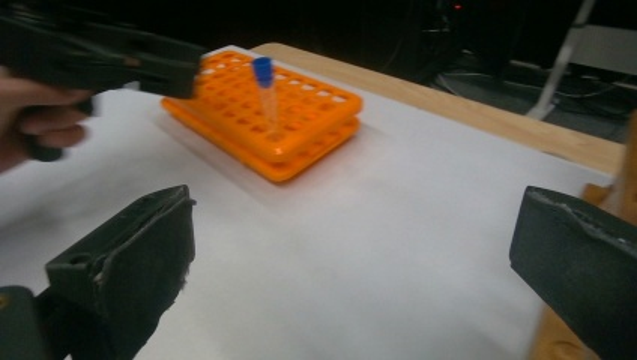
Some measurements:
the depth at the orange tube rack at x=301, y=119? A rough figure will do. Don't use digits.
Thirty-one centimetres
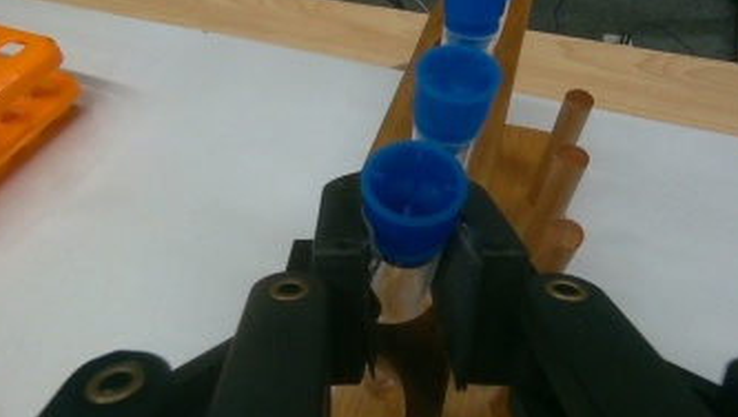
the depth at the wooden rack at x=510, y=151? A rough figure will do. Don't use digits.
Twenty-three centimetres
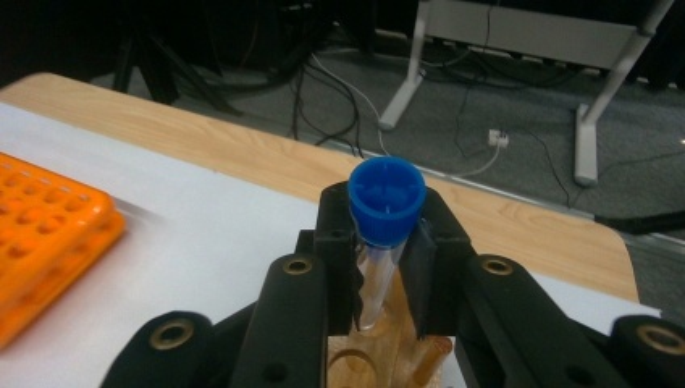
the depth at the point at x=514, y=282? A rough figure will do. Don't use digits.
Seven centimetres
